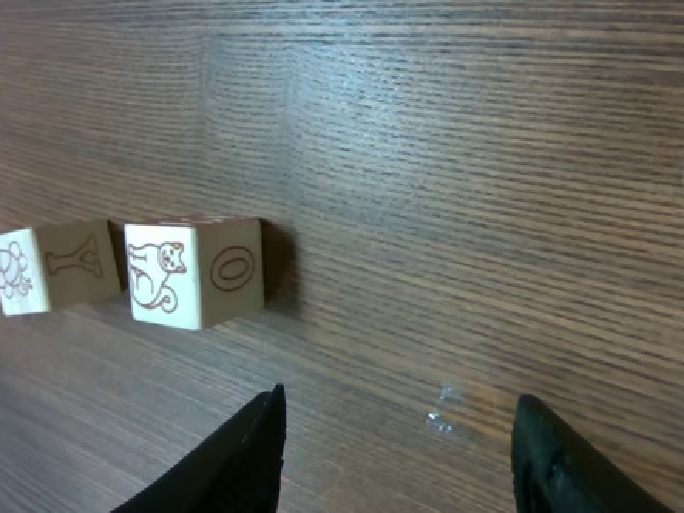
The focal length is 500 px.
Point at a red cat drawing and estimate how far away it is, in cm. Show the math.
Location: (153, 258)
Endpoints: (155, 244), (159, 306)
Apparent size = √((159 − 155)² + (306 − 244)²) = 62 px
True size ≈ 1.9 cm
Distance = focal length × true size ÷ apparent size = 500 × 1.9 ÷ 62 = 15.3 cm
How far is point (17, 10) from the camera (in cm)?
20.8
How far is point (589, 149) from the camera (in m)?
0.123
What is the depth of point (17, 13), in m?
0.208
